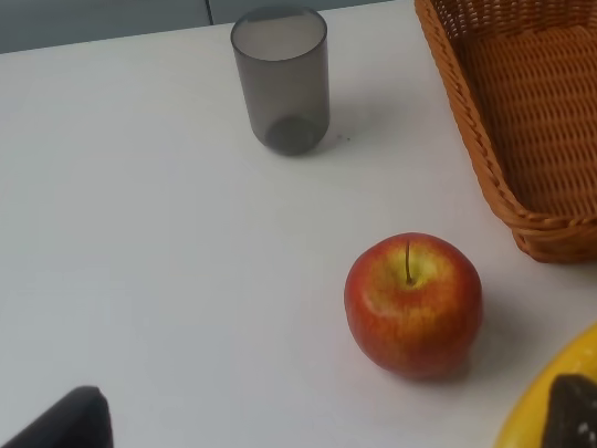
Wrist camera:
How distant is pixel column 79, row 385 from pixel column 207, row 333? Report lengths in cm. Approximately 8.7 centimetres.
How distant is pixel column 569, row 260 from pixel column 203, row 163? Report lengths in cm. Approximately 29.1 centimetres.
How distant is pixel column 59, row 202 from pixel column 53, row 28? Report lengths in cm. Approximately 29.8 centimetres.
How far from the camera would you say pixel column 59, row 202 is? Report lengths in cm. Roughly 54.0 centimetres from the viewpoint.
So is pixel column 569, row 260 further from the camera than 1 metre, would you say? no
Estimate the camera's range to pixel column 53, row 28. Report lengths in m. 0.749 metres, roughly.
